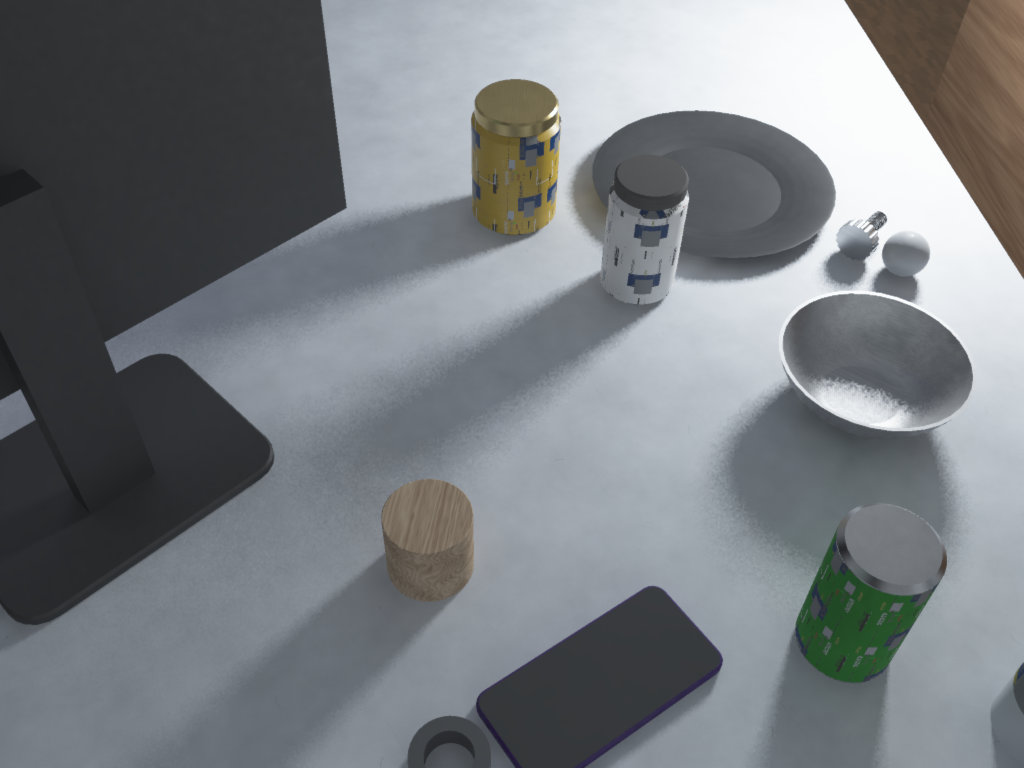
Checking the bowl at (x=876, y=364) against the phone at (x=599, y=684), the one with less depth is the phone.
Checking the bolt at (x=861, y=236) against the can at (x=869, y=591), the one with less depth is the can.
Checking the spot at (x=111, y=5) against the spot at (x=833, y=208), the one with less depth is the spot at (x=111, y=5).
